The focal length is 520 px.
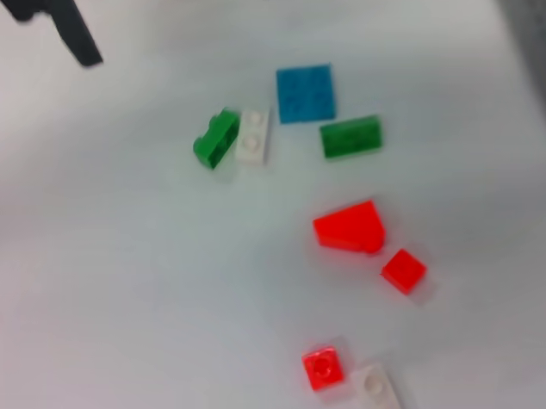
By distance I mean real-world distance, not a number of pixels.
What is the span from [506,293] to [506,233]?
3.0 cm

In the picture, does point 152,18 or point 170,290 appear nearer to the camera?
point 170,290

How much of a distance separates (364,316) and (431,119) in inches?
4.59

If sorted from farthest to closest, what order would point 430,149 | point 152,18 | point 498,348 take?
1. point 152,18
2. point 430,149
3. point 498,348

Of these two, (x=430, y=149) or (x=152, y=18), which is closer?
(x=430, y=149)

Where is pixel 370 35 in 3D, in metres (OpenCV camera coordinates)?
(0.059, -0.102, 0.316)

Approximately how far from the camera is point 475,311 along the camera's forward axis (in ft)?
0.812

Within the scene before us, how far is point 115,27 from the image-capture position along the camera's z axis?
342 millimetres

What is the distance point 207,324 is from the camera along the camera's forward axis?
10.23 inches

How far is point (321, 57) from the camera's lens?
314 mm

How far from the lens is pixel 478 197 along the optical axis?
26.9cm

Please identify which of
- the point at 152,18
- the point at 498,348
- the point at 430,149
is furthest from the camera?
the point at 152,18

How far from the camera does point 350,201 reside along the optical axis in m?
0.277

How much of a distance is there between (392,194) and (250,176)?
0.254 feet

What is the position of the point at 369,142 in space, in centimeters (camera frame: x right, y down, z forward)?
(5.2, -3.4, 28.2)

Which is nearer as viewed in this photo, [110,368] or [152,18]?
[110,368]

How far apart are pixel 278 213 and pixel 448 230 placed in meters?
0.087

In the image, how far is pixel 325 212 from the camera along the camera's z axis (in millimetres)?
276

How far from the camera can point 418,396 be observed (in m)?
0.236

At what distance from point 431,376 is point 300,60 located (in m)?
0.190

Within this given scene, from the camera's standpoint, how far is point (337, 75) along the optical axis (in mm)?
308

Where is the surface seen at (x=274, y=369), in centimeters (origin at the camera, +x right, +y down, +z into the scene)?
(0.1, 7.8, 24.8)

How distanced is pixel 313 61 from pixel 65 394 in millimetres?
225
